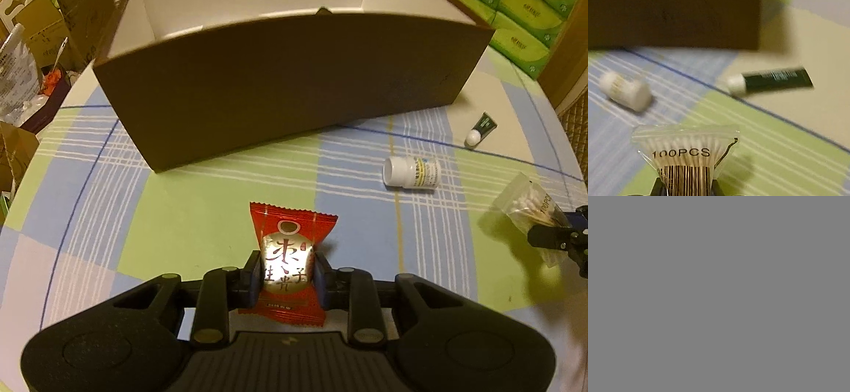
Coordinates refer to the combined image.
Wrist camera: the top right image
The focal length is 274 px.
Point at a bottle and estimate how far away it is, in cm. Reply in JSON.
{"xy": [624, 88], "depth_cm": 24.0}
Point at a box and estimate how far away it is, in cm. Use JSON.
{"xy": [632, 13], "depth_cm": 26.3}
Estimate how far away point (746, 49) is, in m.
0.28
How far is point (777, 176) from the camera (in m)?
0.20
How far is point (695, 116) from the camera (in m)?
0.24
